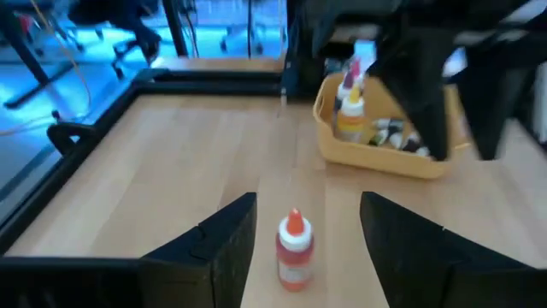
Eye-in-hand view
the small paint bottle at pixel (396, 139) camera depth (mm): 423
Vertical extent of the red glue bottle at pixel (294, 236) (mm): 102
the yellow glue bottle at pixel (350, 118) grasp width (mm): 33
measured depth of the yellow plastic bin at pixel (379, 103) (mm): 450
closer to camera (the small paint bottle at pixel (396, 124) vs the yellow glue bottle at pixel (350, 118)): yellow glue bottle
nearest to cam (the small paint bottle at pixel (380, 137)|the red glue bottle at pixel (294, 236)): red glue bottle
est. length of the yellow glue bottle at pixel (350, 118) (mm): 70
